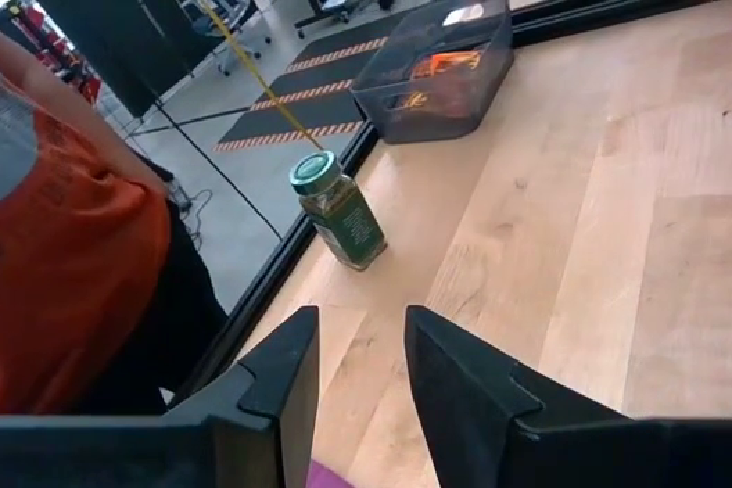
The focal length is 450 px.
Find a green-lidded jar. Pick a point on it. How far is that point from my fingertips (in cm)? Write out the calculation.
Where the fingertips would meet: pixel (358, 332), depth ~ 11.0 cm
Green-lidded jar: pixel (341, 210), depth ~ 38.6 cm
Forward = object depth - fingertip depth = 38.6 - 11.0 = 27.6 cm
Right of the fingertips ~ 1.1 cm
Down from the fingertips ~ -5.7 cm
Straight-line distance = sqrt(forward**2 + right**2 + down**2) = sqrt(27.6**2 + 1.1**2 + (-5.7)**2) = 28.2 cm
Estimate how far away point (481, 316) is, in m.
0.328
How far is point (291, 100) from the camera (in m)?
3.378
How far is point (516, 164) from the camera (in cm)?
42.2
